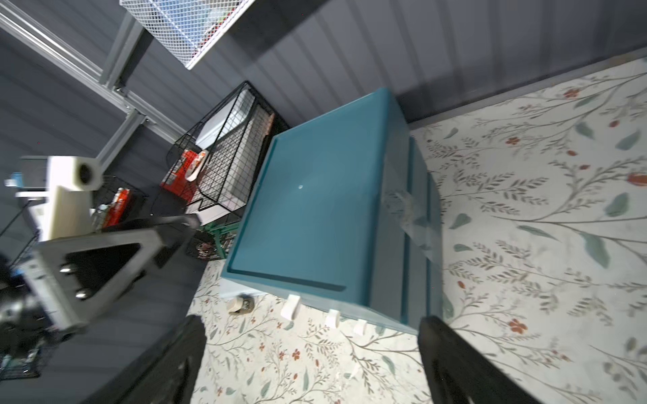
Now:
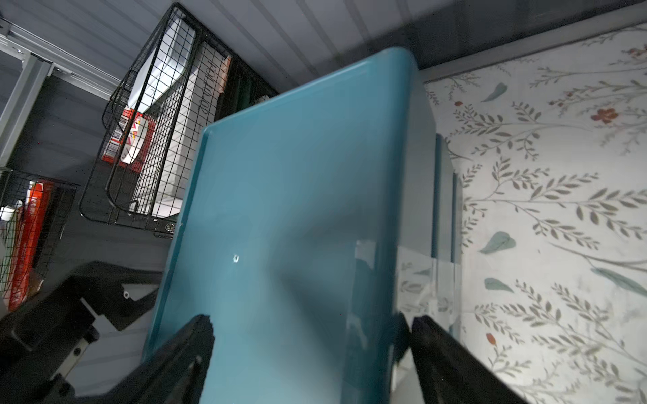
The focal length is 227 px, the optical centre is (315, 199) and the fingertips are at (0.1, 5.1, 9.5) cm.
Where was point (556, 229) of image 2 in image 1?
[494, 207]
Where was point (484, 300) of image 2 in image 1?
[454, 259]
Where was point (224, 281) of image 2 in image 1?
[290, 200]
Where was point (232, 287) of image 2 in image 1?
[294, 198]
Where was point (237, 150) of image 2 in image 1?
[294, 144]
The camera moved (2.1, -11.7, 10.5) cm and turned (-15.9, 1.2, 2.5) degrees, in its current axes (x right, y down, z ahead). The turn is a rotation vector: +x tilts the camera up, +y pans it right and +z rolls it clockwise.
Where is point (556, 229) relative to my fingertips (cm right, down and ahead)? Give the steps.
Match in image 1: (494, 207)
Lens distortion: small
Corrected for the turn = (494, 207) rotated by (15.9, -1.2, -2.5) degrees = (491, 135)
Shift in y = 135 - 229 = -94 px
Pixels from centre = 135 - 199 = -64 px
Depth = (focal length × move down - pixels from centre × move ahead) / shift = (227 × (-11.7) - (-64) × 10.5) / (-94) = (-2655.9 - (-672)) / (-94) = -1983.9 / (-94) = 21.1 cm
Right of the camera = (x - centre x) × depth / focal length = (556 - 315) × 21.1 / 227 = 22.4 cm
Down from the camera = (y - centre y) × depth / focal length = (229 - 199) × 21.1 / 227 = 2.8 cm
From the fingertips = (right, down, depth) - fingertips = (22.4, 2.8, 21.1) - (0.1, 5.1, 9.5) = (22.3, -2.3, 11.6) cm
Between the fingers? no
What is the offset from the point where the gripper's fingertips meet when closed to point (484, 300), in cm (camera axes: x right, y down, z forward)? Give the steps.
Match in image 1: (454, 259)
Lens distortion: small
Corrected for the turn = (454, 259) rotated by (15.9, -1.2, -2.5) degrees = (445, 189)
Shift in y = 189 - 300 = -111 px
Pixels from centre = 189 - 199 = -10 px
Depth = (focal length × move down - pixels from centre × move ahead) / shift = (227 × (-11.7) - (-10) × 10.5) / (-111) = (-2655.9 - (-105)) / (-111) = -2550.9 / (-111) = 23.0 cm
Right of the camera ≈ 17.2 cm
Down from the camera ≈ 9.7 cm
From the fingertips = (right, down, depth) - fingertips = (17.2, 9.7, 23.0) - (0.1, 5.1, 9.5) = (17.1, 4.6, 13.5) cm
Between the fingers? no
